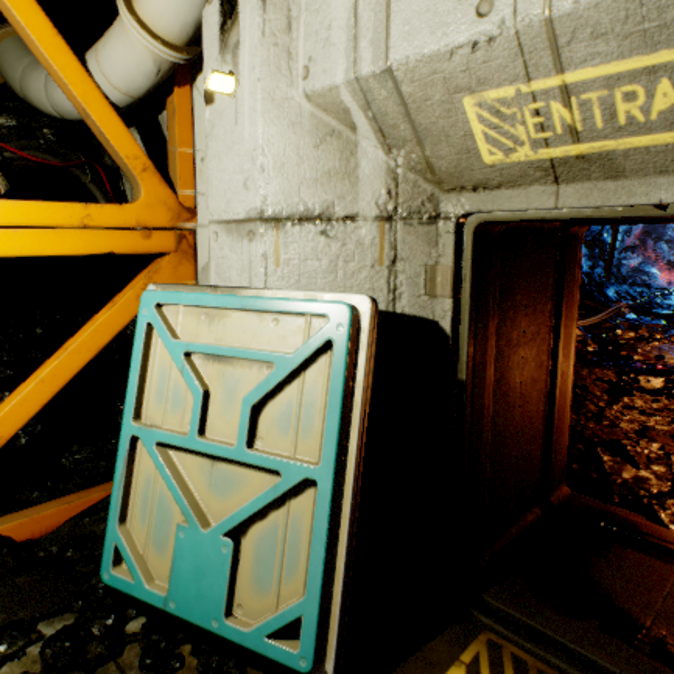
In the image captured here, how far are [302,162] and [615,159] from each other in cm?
163

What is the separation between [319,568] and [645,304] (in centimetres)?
1528

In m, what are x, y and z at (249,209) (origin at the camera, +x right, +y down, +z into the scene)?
(-0.58, -0.83, 3.13)

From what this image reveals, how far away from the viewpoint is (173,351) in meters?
3.03

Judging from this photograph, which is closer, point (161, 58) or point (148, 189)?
point (161, 58)

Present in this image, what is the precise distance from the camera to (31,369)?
4683 mm

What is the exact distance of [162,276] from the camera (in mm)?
4191

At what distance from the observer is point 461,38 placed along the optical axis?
85.3 inches

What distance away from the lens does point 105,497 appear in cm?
411

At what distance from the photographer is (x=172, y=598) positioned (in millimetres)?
2878

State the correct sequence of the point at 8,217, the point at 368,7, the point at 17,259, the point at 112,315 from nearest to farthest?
the point at 368,7, the point at 8,217, the point at 112,315, the point at 17,259

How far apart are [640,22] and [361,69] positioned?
1.23 m

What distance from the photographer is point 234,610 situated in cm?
280

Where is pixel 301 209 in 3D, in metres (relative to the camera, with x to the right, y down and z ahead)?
(-0.24, -0.80, 3.04)

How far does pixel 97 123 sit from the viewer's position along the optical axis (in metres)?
3.60

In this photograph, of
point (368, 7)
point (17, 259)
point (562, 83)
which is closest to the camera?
point (562, 83)

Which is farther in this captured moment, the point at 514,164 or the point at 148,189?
the point at 148,189

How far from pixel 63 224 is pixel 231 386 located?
1.92m

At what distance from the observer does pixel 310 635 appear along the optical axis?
2546mm

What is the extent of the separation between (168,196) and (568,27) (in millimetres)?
3202

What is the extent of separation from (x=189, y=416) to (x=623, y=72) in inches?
108

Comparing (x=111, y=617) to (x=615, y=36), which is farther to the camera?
(x=111, y=617)

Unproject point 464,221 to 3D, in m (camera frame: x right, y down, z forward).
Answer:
(0.74, -0.69, 2.98)
